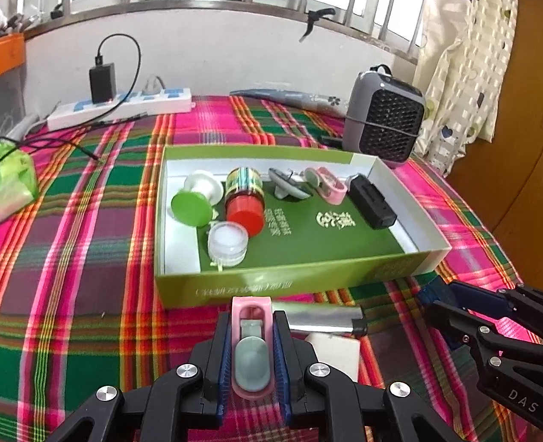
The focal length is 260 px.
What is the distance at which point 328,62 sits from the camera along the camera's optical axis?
2.020ft

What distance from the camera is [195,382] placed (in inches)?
2.62

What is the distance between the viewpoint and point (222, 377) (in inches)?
2.81

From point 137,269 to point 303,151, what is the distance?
0.636ft

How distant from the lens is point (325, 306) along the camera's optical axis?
0.161m

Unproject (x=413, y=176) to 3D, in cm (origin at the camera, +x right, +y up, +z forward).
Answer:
(23.0, 7.7, 38.1)

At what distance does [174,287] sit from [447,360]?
0.207 metres

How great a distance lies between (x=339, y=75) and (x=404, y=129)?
43.9 centimetres

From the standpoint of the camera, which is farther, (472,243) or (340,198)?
(472,243)

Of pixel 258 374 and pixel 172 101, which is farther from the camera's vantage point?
pixel 172 101

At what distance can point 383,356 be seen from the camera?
0.150m

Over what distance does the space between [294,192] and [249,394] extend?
17.1 cm

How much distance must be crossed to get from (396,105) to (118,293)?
14.35 inches

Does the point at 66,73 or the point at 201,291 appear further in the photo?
the point at 66,73

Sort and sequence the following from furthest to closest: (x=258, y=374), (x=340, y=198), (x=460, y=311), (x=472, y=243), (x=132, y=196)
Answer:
(x=472, y=243), (x=340, y=198), (x=132, y=196), (x=460, y=311), (x=258, y=374)

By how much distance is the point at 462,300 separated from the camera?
0.154 metres

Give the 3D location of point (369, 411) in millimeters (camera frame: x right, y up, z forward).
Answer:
(30, -54, 58)

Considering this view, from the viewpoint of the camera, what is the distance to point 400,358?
5.90 inches

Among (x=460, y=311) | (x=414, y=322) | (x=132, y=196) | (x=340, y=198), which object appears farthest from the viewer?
(x=340, y=198)

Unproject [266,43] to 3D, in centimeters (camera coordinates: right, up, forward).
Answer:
(-0.3, 43.3, 53.8)

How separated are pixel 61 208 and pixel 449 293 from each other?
332 mm

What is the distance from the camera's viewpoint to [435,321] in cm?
14.0

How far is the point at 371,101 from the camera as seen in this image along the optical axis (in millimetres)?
295
